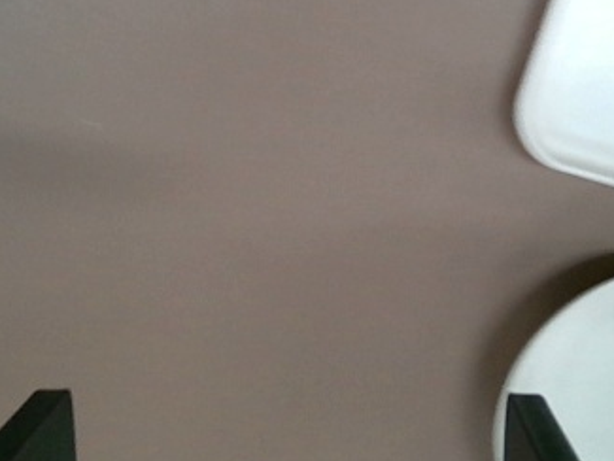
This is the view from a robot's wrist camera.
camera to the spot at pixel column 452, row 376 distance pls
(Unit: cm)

About 44.2 centimeters.

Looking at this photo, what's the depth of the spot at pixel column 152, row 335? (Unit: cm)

Looks like 43.3 centimeters.

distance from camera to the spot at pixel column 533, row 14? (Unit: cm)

Maybe 37.5 centimeters.

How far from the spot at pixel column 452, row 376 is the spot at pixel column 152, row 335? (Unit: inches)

About 7.0 inches apart.

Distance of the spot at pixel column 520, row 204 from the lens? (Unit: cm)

It's 40.9 centimeters away.

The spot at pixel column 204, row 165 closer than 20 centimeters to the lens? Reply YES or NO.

NO.

